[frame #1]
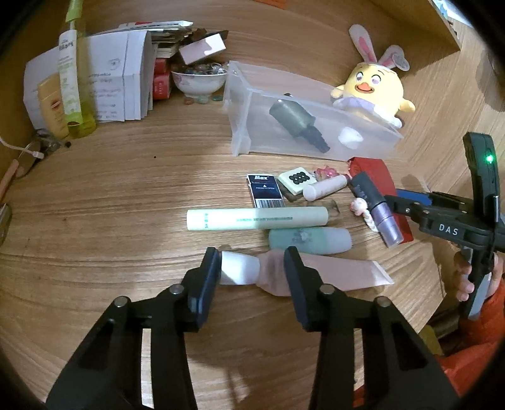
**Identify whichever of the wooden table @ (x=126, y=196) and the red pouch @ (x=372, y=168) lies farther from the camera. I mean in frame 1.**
the red pouch

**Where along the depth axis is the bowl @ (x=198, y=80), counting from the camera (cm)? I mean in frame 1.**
25.2 cm or so.

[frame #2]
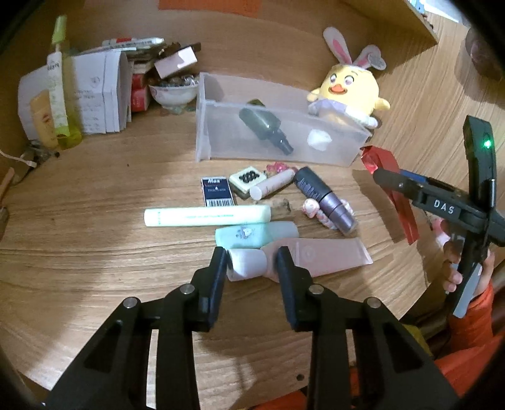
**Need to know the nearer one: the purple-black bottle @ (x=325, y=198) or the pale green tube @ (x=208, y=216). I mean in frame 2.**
It looks like the pale green tube is nearer.

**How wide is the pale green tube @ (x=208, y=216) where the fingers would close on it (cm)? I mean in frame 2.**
1.5 cm wide.

